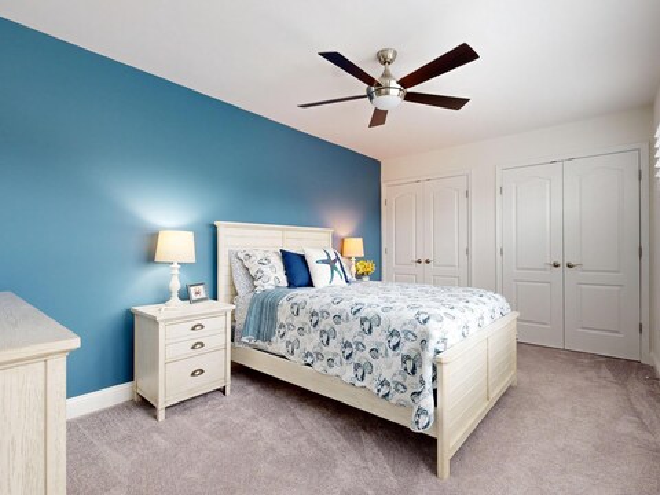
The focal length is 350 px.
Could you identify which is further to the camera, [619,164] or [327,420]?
[619,164]

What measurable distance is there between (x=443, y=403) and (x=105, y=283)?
237 cm

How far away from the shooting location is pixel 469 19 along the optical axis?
80.1 inches

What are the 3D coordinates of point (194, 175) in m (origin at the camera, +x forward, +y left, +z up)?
(3.04, 1.17, 0.63)

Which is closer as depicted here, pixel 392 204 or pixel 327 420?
pixel 327 420

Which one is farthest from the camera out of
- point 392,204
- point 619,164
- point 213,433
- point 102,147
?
point 392,204

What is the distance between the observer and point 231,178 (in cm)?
333

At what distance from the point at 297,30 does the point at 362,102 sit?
44.2 inches

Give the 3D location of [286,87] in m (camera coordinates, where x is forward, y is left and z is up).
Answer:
(2.94, 0.36, 1.35)

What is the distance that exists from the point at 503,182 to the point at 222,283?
134 inches

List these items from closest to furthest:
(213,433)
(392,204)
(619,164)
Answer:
(213,433) < (619,164) < (392,204)

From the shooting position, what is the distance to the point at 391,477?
5.63ft

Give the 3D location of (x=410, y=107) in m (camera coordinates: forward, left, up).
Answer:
(3.31, -0.78, 1.34)

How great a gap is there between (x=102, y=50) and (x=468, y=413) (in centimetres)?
336

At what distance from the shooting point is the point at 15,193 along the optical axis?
2.18 metres

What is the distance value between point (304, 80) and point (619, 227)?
3392mm

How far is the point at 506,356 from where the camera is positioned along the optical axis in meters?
2.55

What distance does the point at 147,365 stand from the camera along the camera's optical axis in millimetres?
2428

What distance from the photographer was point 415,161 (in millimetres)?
4883

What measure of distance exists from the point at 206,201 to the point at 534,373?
331 cm

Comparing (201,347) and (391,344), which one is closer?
(391,344)

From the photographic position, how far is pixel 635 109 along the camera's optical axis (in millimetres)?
3294

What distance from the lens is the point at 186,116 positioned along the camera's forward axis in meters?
2.99
